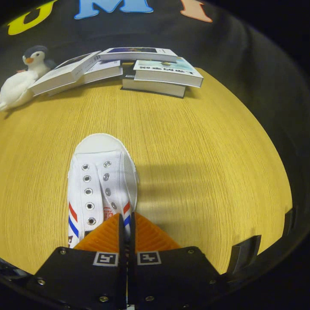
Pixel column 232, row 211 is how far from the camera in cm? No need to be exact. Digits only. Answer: 19
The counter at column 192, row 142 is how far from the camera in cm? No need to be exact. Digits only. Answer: 25
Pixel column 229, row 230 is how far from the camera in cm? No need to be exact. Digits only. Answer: 17
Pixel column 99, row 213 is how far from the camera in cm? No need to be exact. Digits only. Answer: 12
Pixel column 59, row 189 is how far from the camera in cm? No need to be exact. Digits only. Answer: 17
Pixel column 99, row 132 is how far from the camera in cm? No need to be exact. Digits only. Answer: 24
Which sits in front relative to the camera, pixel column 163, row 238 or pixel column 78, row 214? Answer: pixel column 163, row 238
